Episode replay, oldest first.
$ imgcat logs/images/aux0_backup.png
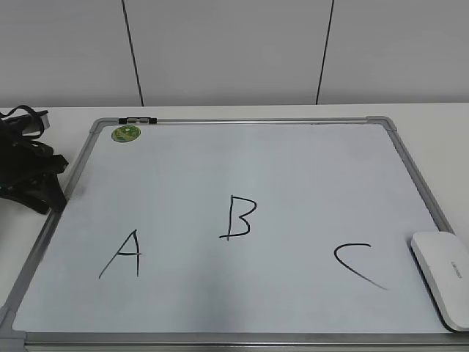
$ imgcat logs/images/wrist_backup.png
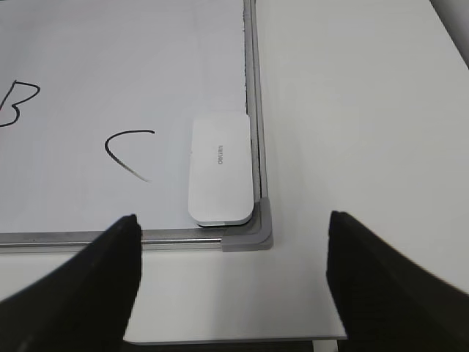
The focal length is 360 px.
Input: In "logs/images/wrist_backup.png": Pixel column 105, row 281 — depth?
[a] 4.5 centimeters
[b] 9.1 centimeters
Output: [b] 9.1 centimeters
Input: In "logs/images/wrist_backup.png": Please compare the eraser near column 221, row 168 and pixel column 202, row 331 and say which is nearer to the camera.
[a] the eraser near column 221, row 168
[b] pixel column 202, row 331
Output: [b] pixel column 202, row 331
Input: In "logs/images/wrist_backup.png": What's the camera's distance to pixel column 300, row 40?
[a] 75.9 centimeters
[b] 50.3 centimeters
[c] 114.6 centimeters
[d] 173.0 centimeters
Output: [b] 50.3 centimeters
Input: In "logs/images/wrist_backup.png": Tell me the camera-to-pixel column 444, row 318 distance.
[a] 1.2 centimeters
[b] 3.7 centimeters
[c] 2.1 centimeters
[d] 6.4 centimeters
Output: [d] 6.4 centimeters
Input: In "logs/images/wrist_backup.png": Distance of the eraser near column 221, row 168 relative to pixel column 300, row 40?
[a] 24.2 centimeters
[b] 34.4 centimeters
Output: [a] 24.2 centimeters
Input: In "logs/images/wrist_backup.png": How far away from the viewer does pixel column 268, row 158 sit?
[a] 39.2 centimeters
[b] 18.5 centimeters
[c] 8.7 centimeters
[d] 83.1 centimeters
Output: [a] 39.2 centimeters
